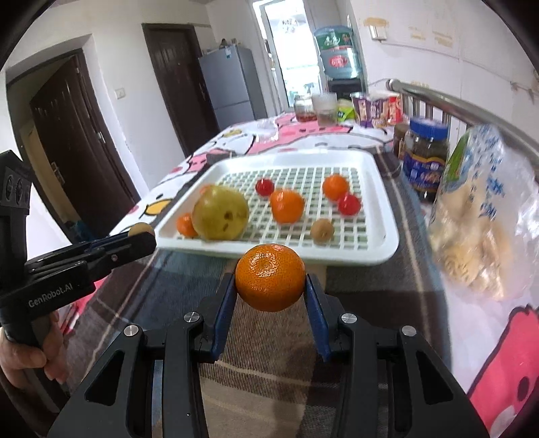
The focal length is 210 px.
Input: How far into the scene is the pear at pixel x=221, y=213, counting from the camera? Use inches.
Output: 8.8 inches
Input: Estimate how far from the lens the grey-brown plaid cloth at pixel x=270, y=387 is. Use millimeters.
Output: 130 millimeters
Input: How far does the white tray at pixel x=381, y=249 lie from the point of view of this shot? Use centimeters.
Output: 17.1 centimeters
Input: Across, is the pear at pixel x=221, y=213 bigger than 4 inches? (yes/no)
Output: No
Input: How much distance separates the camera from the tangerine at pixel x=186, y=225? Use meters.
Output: 0.266 meters
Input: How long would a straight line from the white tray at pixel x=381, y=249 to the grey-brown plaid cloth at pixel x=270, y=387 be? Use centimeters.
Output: 15.6 centimeters
